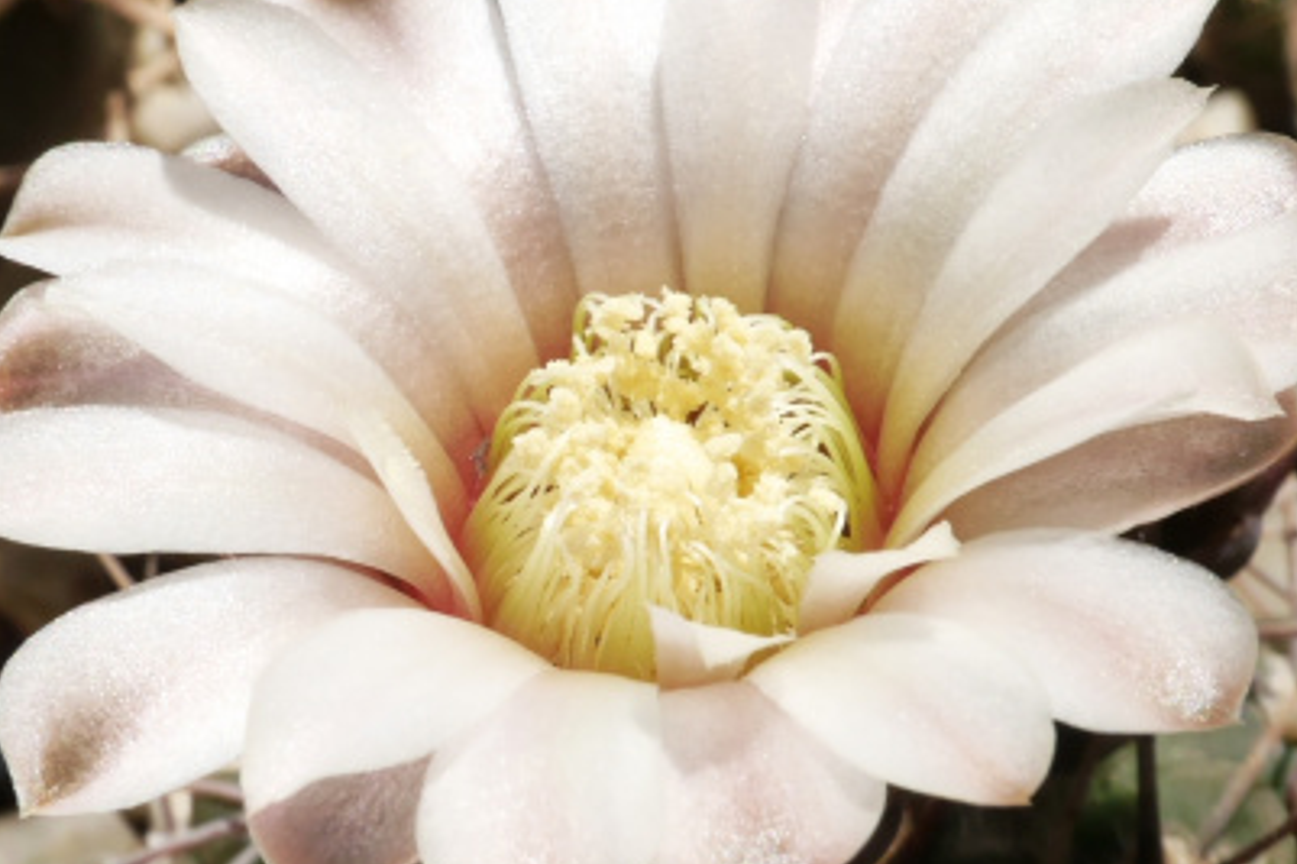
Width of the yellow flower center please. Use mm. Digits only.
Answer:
14
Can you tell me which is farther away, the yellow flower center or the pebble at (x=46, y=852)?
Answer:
pebble
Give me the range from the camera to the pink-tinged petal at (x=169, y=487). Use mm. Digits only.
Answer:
93
